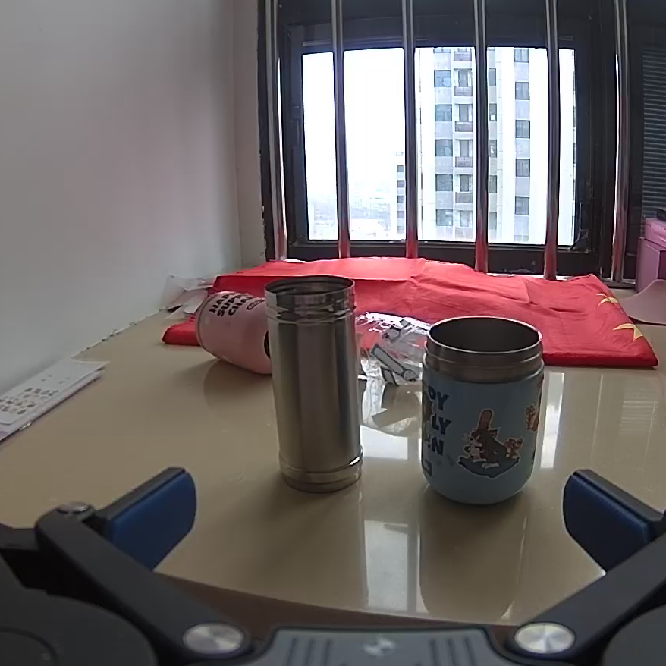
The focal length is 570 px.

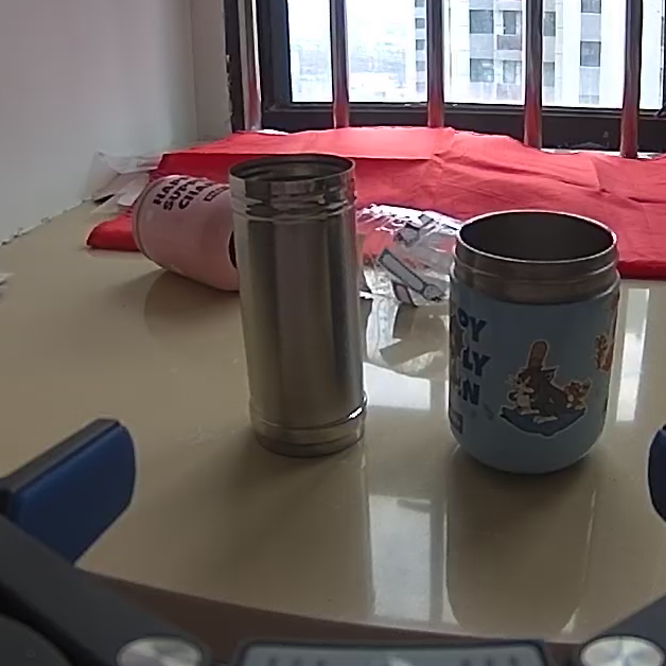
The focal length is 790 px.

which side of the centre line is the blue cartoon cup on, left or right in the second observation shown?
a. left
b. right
b

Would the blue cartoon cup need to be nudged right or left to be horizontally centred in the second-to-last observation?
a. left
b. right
a

